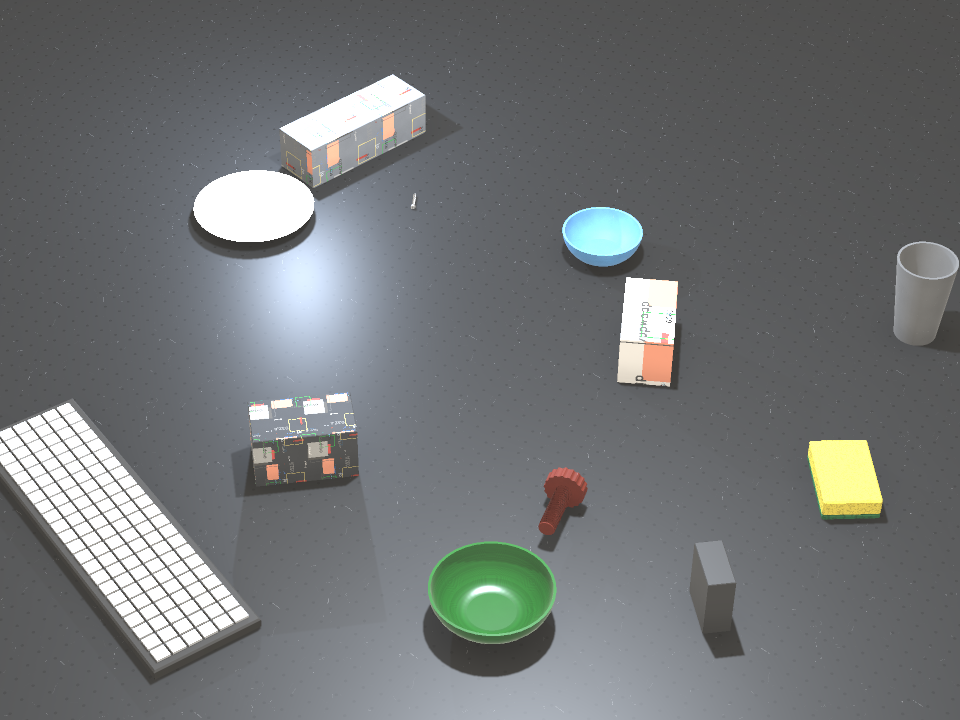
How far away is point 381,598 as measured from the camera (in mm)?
2306

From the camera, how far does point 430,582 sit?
226.7cm

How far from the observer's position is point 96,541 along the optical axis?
7.688 feet

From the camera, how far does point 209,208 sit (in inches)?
111.06

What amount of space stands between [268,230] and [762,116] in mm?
739

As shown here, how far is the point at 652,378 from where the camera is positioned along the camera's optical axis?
256.8 cm

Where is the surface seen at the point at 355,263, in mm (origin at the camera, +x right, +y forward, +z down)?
(-162, 2752, -126)

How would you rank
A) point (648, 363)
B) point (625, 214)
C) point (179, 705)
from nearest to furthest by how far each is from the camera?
point (179, 705)
point (648, 363)
point (625, 214)

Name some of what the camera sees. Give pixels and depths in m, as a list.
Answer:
- keyboard (120,540): 2.345 m

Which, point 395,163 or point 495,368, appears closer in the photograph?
point 495,368

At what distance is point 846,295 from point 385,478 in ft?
2.208

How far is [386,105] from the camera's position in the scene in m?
2.916

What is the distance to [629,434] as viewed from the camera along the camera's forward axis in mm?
2509

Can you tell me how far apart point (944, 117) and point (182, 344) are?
115.2 centimetres

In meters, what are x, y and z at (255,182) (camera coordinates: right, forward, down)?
(-0.304, 2.866, -0.240)

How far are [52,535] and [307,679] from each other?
35.3cm

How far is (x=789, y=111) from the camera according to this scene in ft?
9.934

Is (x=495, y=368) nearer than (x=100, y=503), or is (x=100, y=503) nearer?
(x=100, y=503)
